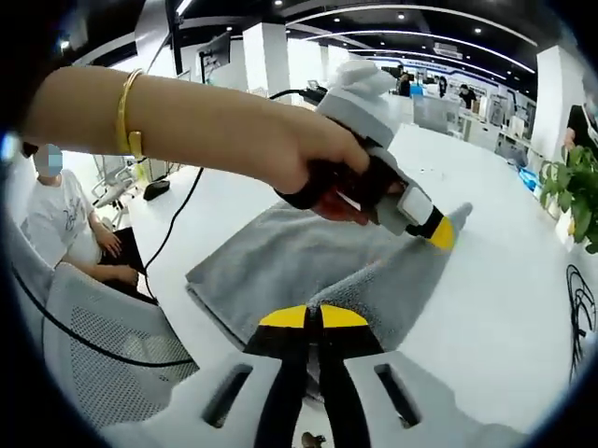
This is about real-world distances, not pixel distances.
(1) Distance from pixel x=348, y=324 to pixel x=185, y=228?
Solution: Approx. 357 mm
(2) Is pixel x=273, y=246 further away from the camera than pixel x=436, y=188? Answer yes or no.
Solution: No
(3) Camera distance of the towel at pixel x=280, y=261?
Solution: Approx. 255 mm
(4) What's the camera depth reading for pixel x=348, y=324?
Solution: Approx. 84 mm
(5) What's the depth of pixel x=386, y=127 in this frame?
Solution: Approx. 132 mm
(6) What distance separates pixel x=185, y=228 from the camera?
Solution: Approx. 328 mm
